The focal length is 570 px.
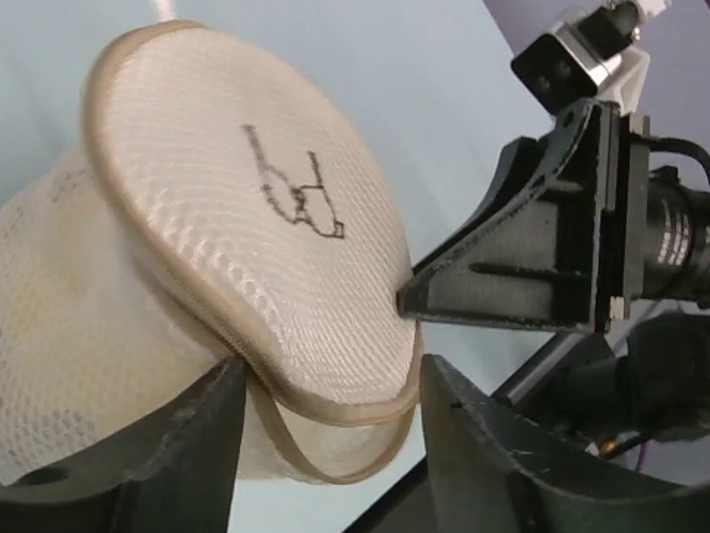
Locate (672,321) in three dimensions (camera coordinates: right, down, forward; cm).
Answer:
(23.5, 4.0, 42.4)

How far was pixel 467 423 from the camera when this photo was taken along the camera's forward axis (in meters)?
0.096

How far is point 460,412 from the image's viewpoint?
0.335 ft

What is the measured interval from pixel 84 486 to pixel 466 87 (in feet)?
2.041

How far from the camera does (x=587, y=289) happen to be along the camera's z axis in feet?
0.765

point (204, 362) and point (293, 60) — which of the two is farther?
point (293, 60)

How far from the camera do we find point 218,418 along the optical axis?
10.6cm

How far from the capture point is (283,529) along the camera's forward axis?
0.317 m

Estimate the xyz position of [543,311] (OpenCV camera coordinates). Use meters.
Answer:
(0.078, 0.018, 0.237)

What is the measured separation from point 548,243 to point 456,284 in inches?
1.82

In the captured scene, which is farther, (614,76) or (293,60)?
(293,60)

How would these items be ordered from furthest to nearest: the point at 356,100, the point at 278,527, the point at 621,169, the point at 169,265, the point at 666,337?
the point at 356,100, the point at 666,337, the point at 278,527, the point at 621,169, the point at 169,265

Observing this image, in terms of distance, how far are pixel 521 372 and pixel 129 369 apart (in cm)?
40.8

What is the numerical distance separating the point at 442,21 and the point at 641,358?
1.397 feet

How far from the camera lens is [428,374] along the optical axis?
134mm

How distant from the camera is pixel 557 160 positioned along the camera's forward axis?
243 millimetres

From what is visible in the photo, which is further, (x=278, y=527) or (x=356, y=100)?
(x=356, y=100)

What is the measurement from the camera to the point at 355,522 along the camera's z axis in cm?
34.5

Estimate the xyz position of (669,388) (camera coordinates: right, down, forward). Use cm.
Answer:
(22.0, 8.6, 39.9)

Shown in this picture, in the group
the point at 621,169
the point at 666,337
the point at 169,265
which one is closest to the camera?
the point at 169,265

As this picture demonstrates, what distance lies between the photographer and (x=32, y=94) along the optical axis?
328 millimetres

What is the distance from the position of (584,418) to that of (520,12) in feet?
1.672

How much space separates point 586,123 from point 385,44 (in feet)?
1.213
